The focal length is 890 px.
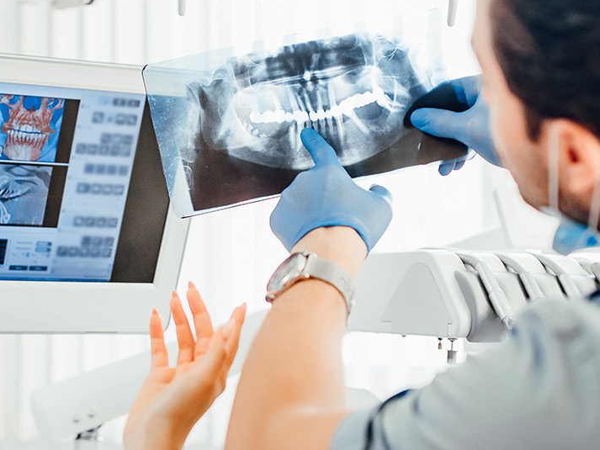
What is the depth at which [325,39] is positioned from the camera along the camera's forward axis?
1061mm

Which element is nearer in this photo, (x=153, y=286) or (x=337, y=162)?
(x=337, y=162)

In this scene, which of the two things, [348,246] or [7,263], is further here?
[7,263]

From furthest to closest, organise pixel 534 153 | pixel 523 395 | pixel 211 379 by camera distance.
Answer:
pixel 211 379
pixel 534 153
pixel 523 395

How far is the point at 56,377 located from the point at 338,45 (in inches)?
67.7

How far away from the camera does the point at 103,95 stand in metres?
1.15

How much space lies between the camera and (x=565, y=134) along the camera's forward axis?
26.7 inches

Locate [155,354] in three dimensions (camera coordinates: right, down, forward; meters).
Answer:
(-0.16, 0.15, 1.00)

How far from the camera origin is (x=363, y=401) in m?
1.18

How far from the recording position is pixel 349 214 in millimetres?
938

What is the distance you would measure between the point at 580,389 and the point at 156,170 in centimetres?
78

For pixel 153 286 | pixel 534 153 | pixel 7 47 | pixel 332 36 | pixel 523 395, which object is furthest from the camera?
pixel 7 47

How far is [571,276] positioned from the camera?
119 centimetres

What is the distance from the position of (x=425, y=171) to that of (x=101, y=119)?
4.52 feet

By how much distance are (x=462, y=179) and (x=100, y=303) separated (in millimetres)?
1414

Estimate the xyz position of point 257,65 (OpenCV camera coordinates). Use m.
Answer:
(-0.05, -0.19, 1.05)

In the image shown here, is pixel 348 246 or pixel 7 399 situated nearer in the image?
pixel 348 246

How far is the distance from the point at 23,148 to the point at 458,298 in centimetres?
57

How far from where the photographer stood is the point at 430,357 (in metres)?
2.43

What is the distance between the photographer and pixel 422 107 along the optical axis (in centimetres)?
104

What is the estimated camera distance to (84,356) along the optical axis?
2460 millimetres

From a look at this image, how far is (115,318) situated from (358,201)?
47 centimetres

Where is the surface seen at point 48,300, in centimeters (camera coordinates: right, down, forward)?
(-34, 10, 119)
